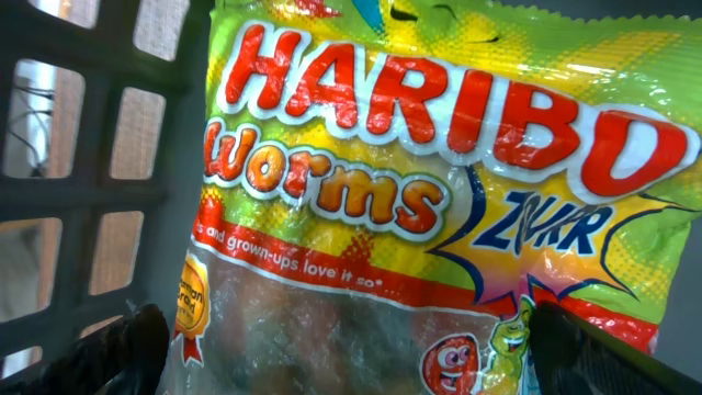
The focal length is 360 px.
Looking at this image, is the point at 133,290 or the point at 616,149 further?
the point at 133,290

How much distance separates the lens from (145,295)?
0.373ft

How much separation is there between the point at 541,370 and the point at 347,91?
8.2 centimetres

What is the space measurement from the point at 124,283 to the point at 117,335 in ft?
0.126

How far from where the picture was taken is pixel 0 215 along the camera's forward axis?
0.074 metres

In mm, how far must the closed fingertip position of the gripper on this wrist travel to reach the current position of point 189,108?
78

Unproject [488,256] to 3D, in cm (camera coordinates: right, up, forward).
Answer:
(3.1, -1.3, 8.1)

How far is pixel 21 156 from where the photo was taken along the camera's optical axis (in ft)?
0.245

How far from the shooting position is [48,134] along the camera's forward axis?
78 mm

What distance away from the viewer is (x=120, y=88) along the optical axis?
0.089 m

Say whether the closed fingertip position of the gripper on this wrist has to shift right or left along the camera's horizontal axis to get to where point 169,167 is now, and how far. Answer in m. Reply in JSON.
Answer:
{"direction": "left", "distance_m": 0.054}

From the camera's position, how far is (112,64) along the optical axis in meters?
0.085

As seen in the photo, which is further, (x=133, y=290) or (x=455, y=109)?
(x=133, y=290)

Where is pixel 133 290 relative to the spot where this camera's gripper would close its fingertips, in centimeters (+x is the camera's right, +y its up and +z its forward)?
(-6.7, 0.5, 1.5)

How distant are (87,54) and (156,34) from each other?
1.9cm

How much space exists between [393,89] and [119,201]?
8.0cm

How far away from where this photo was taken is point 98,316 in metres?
0.102

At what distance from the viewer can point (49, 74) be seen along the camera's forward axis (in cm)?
7.5

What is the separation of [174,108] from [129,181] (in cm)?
2.5

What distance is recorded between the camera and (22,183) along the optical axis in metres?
0.076

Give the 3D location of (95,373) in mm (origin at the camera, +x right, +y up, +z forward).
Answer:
(-48, -33, 66)

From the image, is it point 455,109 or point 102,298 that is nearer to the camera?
point 455,109

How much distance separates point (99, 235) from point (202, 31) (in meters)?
0.064

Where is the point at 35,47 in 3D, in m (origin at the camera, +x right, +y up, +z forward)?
(-0.064, 0.031, 0.072)
